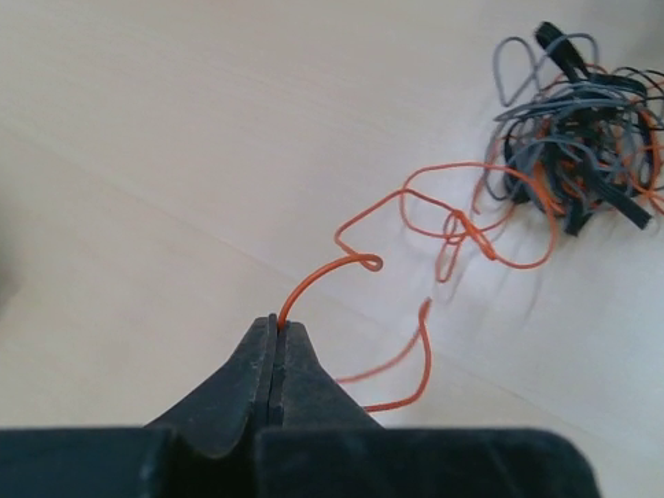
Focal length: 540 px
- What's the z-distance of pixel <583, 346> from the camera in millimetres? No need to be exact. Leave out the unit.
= 290
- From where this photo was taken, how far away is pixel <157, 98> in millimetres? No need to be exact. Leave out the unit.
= 396
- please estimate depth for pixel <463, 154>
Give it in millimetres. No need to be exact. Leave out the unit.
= 337
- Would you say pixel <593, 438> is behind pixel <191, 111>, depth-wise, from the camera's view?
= nope
